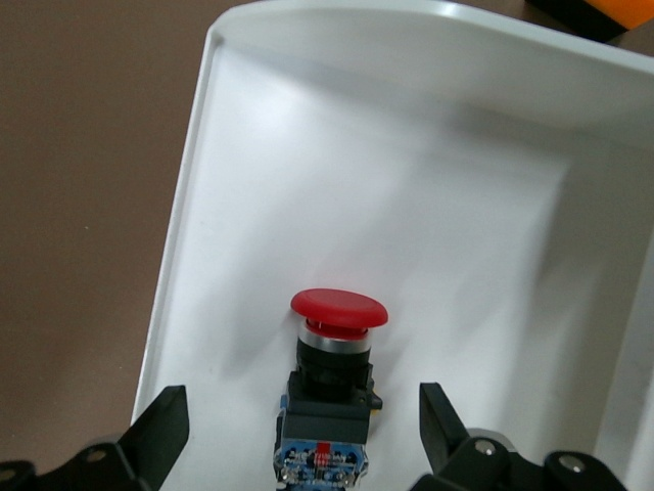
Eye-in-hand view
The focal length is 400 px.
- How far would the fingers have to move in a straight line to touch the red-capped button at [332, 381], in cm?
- 2.5 centimetres
